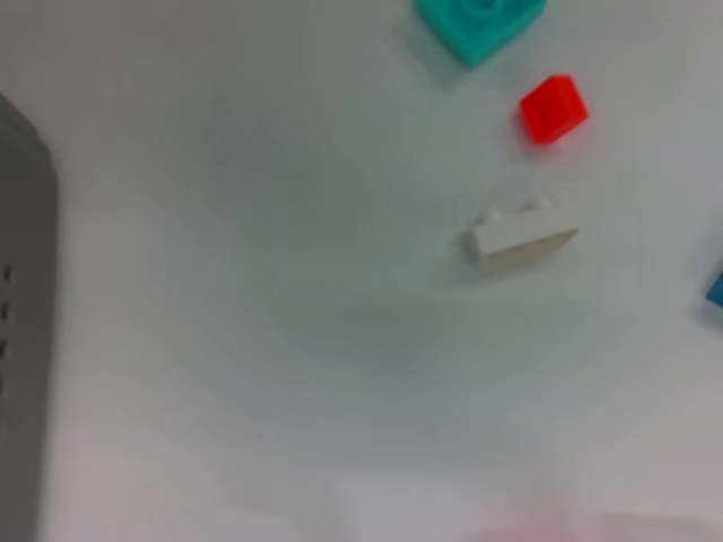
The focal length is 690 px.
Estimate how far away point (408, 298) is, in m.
0.22
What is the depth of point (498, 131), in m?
0.23
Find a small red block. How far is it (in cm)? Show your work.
Position in the image: (554, 110)
Edges: (540, 85), (564, 133)
Apparent size = sqrt((564 - 540)^2 + (133 - 85)^2) = 54 px
Actual size: about 1.7 cm
Distance from the camera = focal length * actual size / apparent size = 690 * 1.7 / 54 = 21.7 cm
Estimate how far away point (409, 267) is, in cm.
22.3
